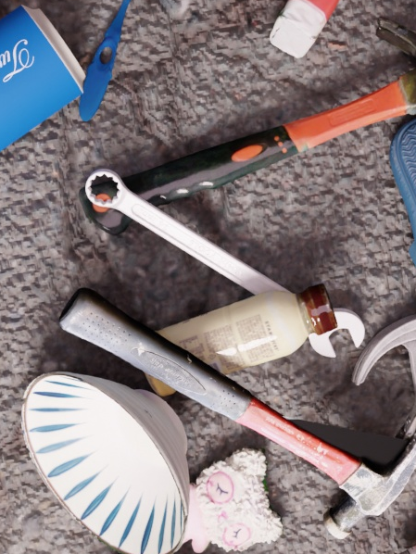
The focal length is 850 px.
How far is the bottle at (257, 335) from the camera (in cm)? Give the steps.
Endpoints: (166, 338), (324, 286)
Actual size ≈ 13.9 cm
Size in the image = √((324 - 166)² + (338 - 286)²) = 166 px
Distance from the camera = focal length × actual size / size in the image = 850 × 13.9 / 166 = 71.2 cm
